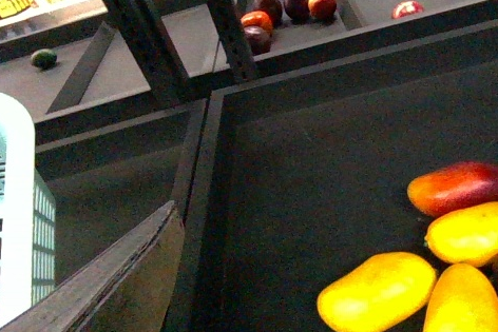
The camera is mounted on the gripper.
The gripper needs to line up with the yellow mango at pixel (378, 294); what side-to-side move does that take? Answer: right by 6 cm
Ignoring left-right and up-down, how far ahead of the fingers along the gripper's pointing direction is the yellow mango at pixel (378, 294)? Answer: 20 cm
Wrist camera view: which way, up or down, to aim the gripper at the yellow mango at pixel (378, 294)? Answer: down
